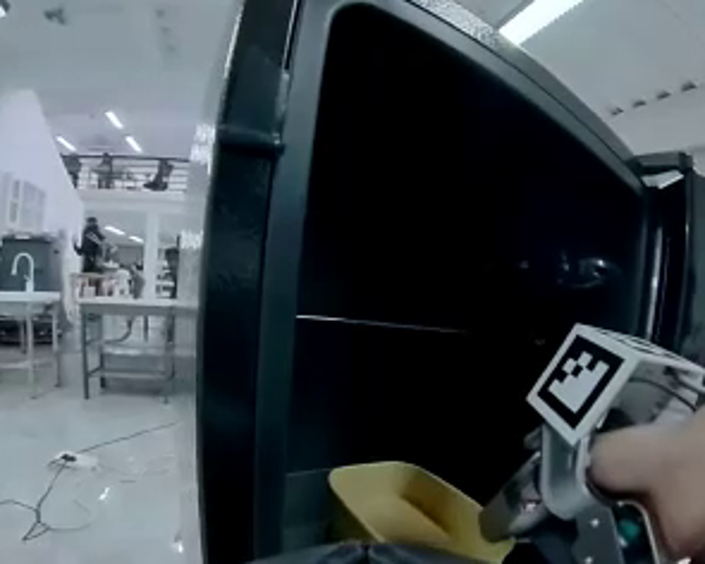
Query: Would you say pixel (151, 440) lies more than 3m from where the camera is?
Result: No
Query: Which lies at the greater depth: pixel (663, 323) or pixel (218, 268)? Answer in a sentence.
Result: Between pixel (663, 323) and pixel (218, 268), the greater distance from the camera belongs to pixel (663, 323).
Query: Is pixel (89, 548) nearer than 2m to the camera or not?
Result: Yes
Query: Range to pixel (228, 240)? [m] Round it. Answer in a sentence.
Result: The range from the camera to pixel (228, 240) is 0.12m.
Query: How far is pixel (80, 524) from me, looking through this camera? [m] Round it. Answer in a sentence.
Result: The camera is separated from pixel (80, 524) by 0.96m.
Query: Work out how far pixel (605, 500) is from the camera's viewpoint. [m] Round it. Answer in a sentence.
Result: The estimated depth of pixel (605, 500) from the camera is 0.15m.
